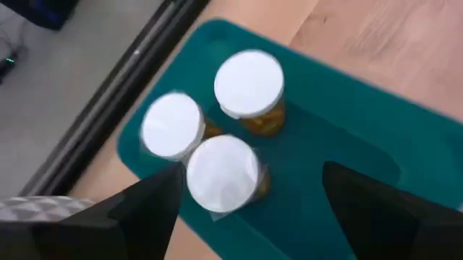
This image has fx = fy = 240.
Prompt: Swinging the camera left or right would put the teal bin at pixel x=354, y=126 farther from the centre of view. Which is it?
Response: left

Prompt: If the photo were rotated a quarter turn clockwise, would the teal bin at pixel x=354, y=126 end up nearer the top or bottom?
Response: bottom

